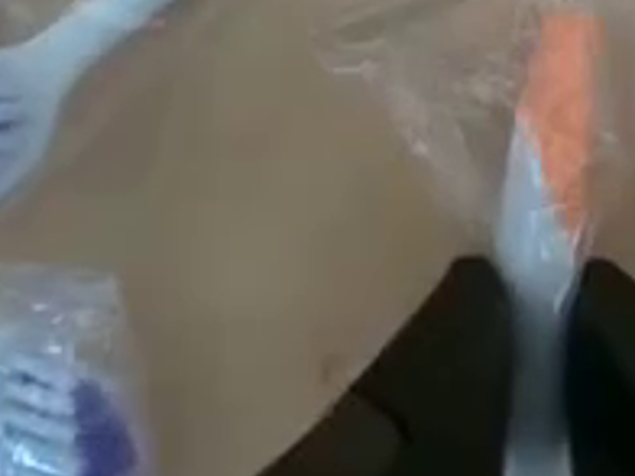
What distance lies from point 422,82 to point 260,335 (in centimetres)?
3.1

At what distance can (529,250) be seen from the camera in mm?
99

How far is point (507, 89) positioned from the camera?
0.099m

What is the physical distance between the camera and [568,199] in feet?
0.323

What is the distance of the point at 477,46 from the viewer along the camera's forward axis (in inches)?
3.87

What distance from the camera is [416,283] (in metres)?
0.106

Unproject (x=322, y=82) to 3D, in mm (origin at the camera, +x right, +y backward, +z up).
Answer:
(1, -102, 15)

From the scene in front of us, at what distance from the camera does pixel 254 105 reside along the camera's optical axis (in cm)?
10.4

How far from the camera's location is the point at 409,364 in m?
0.081

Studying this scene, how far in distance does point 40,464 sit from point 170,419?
0.044ft

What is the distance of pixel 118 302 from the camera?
4.33 inches

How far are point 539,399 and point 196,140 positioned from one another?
42 mm

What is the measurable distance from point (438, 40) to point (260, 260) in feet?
0.094

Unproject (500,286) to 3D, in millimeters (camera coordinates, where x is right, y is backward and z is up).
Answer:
(17, -98, -4)
